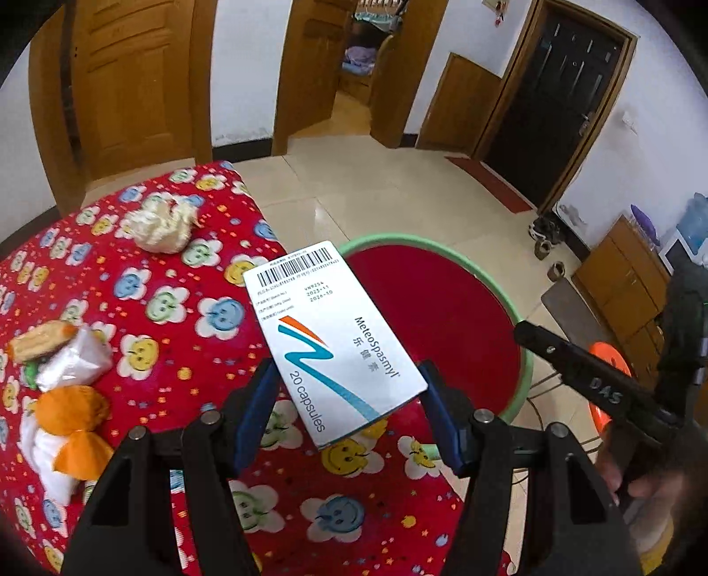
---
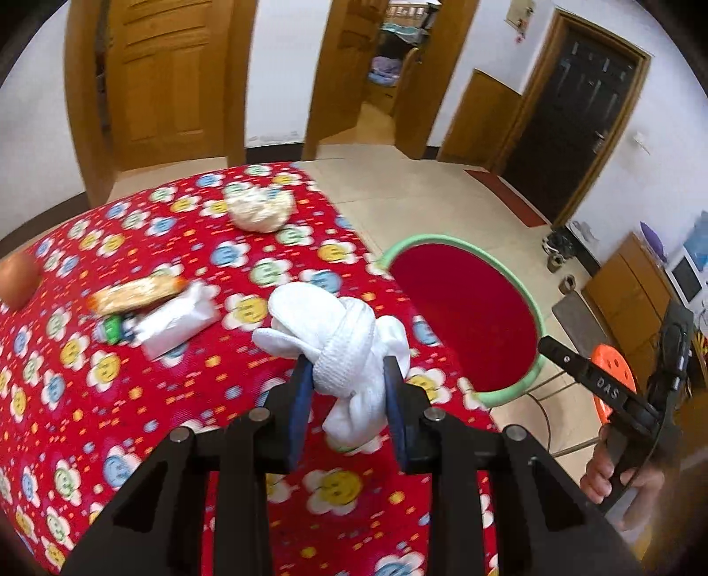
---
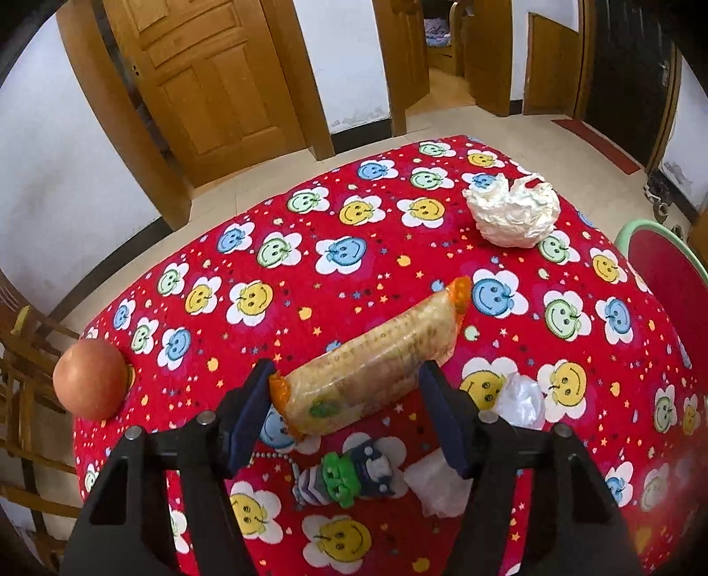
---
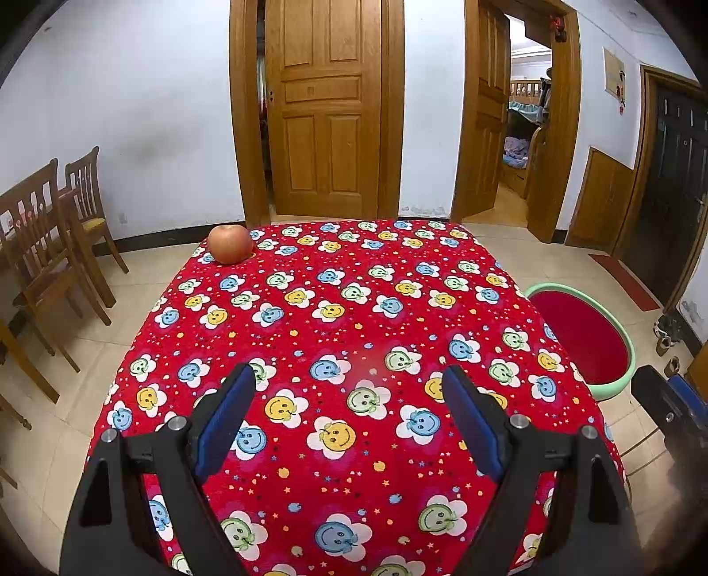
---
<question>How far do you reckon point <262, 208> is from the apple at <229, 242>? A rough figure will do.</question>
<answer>The distance is about 1471 millimeters.</answer>
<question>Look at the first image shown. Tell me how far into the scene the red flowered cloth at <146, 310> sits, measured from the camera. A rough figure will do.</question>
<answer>The depth is 172 millimeters.</answer>
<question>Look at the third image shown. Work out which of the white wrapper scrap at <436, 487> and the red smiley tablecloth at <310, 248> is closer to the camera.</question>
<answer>The white wrapper scrap, I think.</answer>
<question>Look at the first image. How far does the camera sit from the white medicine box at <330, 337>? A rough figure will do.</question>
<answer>Roughly 110 millimeters from the viewpoint.</answer>
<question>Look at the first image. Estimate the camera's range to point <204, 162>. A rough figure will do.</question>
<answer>Around 1205 millimeters.</answer>
